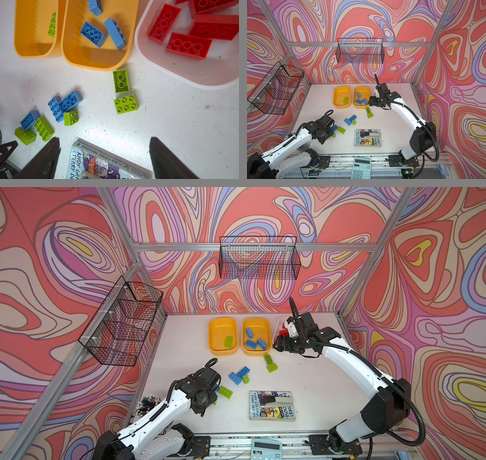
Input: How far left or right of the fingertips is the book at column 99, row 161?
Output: left: 0.5 centimeters
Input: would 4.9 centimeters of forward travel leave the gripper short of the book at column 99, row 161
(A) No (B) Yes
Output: (B) Yes
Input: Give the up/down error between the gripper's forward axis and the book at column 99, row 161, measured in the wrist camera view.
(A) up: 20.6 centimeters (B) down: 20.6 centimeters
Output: (B) down: 20.6 centimeters
